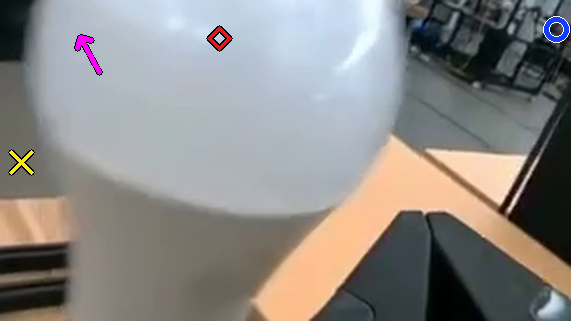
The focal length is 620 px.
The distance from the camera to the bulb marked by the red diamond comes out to 3.7 in.
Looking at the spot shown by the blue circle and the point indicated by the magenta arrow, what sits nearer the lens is the point indicated by the magenta arrow.
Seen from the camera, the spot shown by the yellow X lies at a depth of 90.6 in.
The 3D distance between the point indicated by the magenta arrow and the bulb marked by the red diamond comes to 0.8 in.
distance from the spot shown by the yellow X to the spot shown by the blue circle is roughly 196.0 in
